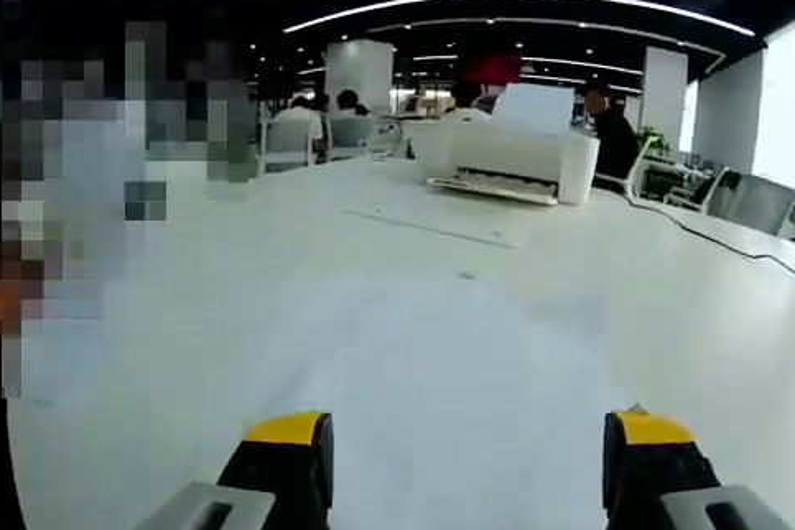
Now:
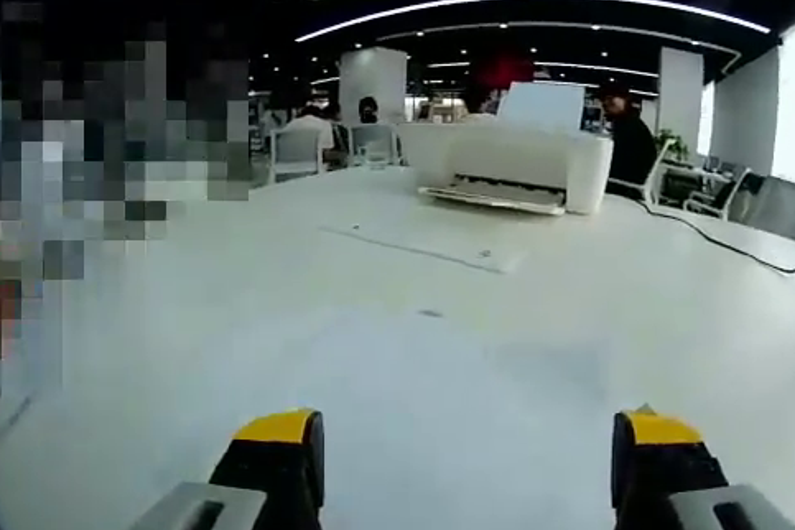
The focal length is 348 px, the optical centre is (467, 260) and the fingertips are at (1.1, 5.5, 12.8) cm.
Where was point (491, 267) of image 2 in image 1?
[502, 245]
